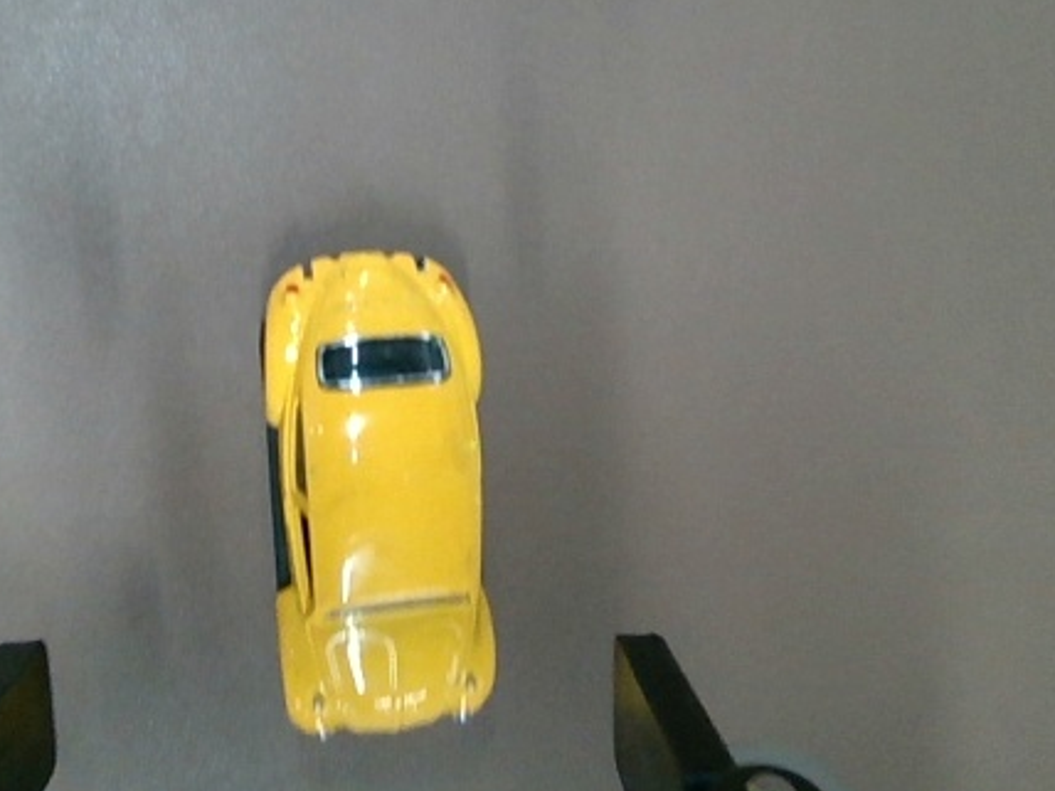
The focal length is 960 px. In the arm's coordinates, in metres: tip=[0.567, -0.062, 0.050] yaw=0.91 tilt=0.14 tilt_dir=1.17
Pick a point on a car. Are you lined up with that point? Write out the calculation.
Car: pixel (378, 494)
Spot straight below the gripper: (325, 587)
Error right in the picture ≈ 0.011 m
Error up in the picture ≈ 0.019 m
Picture right, in the arm's axes = (cos(yaw), sin(yaw)) = (cos(0.91), sin(0.91)) = (0.614, 0.790)
Picture up, in the arm's axes = (-sin(yaw), cos(yaw)) = (-0.790, 0.614)
Move = error right × picture right + error up × picture up = 0.011 × (0.614, 0.790) + 0.019 × (-0.790, 0.614) = (-0.008, 0.020) m
Goal = tip + move = (0.567, -0.062) + (-0.008, 0.020) = (0.559, -0.042) m
Length of the move = √((-0.008)² + 0.020²) = 0.022 m
Lined up (within 0.02 m)? 0.022 ≥ 0.02, so no
